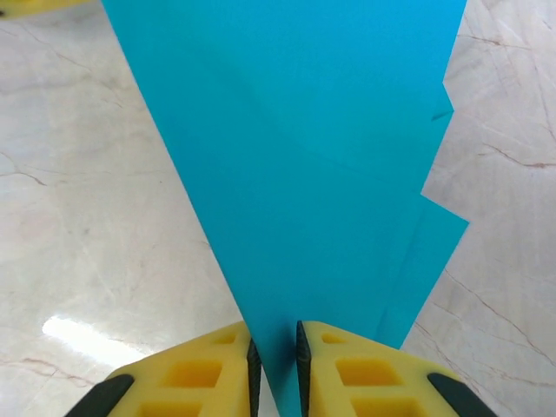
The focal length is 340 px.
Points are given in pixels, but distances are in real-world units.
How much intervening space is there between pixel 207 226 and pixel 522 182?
0.408ft

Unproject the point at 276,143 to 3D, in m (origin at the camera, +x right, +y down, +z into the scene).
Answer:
(0.001, -0.025, 0.129)

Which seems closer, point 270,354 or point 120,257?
point 270,354

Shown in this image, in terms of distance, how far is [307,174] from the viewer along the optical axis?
5.06 inches

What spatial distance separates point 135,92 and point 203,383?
0.379ft

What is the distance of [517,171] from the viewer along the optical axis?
0.135 metres

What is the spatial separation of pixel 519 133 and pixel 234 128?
114 millimetres

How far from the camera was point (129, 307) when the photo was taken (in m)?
0.128

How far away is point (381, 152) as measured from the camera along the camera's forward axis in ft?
0.429

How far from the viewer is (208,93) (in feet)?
0.417

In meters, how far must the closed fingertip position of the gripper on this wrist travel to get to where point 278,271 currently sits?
0.031

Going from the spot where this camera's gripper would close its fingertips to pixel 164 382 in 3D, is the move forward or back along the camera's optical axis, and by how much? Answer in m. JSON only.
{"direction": "back", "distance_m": 0.030}

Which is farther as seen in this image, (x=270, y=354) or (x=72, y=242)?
(x=72, y=242)

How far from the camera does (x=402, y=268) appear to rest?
0.415ft

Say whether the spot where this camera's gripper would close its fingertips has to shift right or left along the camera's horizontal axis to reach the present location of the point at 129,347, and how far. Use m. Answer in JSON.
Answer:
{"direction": "left", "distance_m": 0.055}

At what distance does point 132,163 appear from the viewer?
135mm

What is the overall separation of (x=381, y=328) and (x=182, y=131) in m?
0.104

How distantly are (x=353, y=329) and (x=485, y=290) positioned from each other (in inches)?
2.11

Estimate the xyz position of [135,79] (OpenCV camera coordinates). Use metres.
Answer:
(-0.054, -0.051, 0.132)

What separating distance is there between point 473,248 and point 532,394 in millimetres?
56

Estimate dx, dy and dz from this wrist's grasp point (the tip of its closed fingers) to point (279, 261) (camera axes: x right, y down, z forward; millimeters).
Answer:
(0, -17, 29)

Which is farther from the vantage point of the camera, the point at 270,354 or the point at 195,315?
the point at 195,315

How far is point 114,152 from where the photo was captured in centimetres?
13.5

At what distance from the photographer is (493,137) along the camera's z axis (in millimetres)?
136

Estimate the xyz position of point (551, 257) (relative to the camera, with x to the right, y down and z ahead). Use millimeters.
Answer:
(107, 18, 131)
